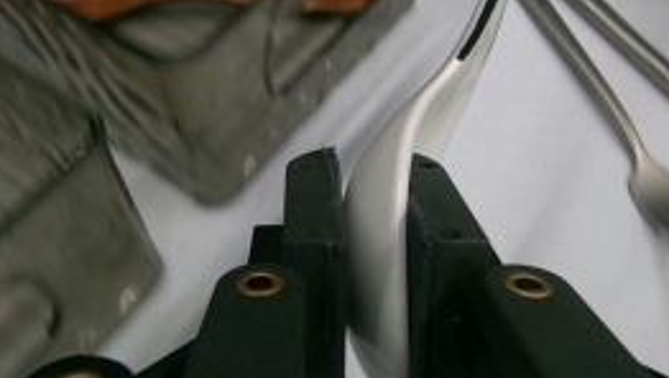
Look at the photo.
**Depth to point (180, 323), please. Round it. Tell me briefly.**
7in, roughly.

**Say which is more distant from the camera: point (338, 371) or the spoon at (427, 111). Tell me briefly.**
Probably the spoon at (427, 111).

**distance from camera to point (44, 343)? Round it. Tell me briefly.**
About 6in from the camera.

**Please report the distance between the lens and point (95, 6). Round it. Tell me briefly.**
Estimated at 10in.

**Depth order question: does point (614, 185) come after point (228, 330) going away from the camera? (Y/N)**
Y

